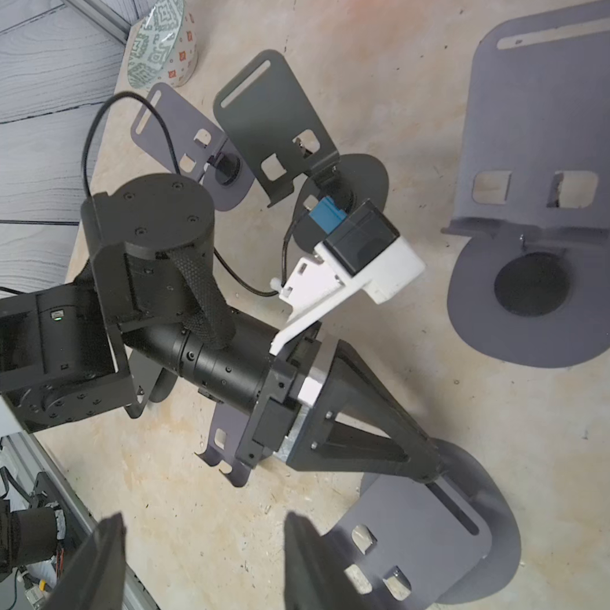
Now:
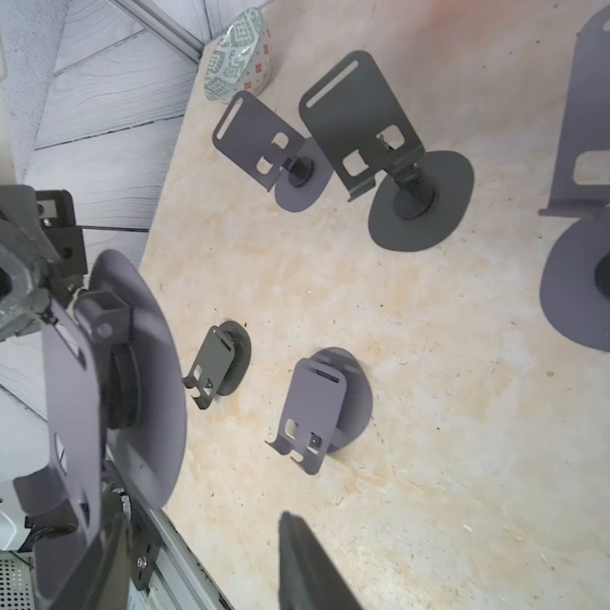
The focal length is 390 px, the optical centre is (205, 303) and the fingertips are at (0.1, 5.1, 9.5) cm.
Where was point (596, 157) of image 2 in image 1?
[493, 177]
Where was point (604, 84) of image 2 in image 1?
[499, 103]
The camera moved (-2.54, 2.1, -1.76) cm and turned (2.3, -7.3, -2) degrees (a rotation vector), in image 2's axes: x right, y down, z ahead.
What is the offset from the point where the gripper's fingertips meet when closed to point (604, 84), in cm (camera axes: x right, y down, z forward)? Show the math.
In image 1: (499, 103)
Lens distortion: small
Corrected for the turn = (499, 103) rotated by (-2.3, 7.3, 2) degrees = (586, 113)
Parallax in y = 113 − 84 = 29 px
Pixels from centre = 113 − 303 = -190 px
Depth = (focal length × move down − pixels from centre × move ahead) / parallax = (390 × 2.1 − (-190) × (-1.76)) / 29 = (819 − 334.4) / 29 = 484.6 / 29 = 16.7 cm
Right of the camera ≈ 17.1 cm
Down from the camera ≈ -8.8 cm
Offset = (right, down, depth) − fingertips = (17.1, -8.8, 16.7) − (0.1, 5.1, 9.5) = (17.0, -13.9, 7.2) cm
Between the fingers? no
